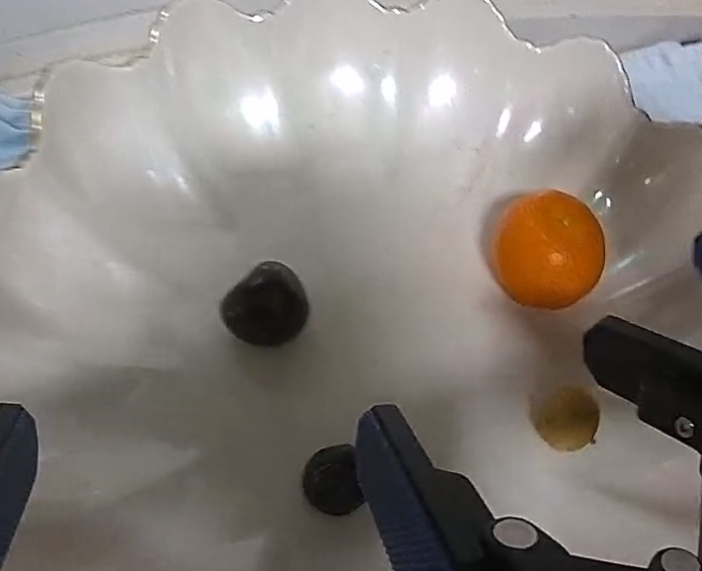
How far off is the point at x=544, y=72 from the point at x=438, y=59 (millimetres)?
47
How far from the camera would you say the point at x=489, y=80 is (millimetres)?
248
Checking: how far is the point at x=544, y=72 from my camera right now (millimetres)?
241
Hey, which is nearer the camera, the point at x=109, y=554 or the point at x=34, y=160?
point at x=109, y=554
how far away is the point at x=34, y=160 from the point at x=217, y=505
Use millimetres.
126
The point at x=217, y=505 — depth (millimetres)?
173
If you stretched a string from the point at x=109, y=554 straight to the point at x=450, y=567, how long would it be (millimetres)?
105
